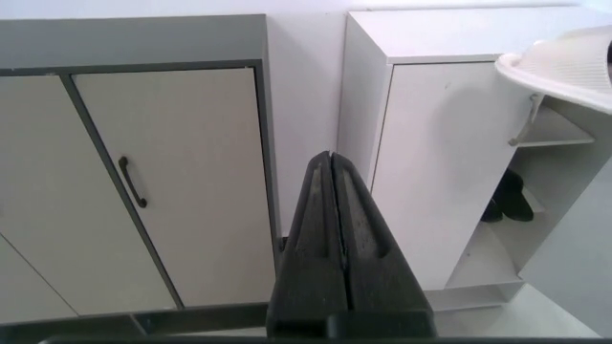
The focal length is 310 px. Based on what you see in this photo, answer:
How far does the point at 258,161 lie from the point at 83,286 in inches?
20.76

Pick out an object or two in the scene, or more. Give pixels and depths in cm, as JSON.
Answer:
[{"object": "shelves", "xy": [554, 134], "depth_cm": 60.8}]

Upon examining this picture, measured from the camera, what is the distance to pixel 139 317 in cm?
81.4

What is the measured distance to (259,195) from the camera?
52.9 centimetres

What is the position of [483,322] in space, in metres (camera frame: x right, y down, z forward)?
(0.519, 0.419, 0.895)

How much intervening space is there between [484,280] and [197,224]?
752mm

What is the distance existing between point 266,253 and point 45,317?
0.593 metres

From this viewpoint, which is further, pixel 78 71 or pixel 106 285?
pixel 106 285

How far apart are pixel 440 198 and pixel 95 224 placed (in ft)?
2.039

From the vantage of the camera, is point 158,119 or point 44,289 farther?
point 44,289

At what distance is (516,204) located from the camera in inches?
29.29

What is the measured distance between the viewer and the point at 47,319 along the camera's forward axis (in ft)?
2.527

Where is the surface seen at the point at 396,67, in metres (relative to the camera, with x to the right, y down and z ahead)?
(0.119, -0.139, 0.400)

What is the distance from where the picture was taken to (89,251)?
0.607 meters

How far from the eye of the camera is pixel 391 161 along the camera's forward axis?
1.644 ft

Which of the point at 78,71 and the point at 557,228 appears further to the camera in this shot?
the point at 557,228

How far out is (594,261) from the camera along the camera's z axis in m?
0.665

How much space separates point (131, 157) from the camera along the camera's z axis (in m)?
0.466
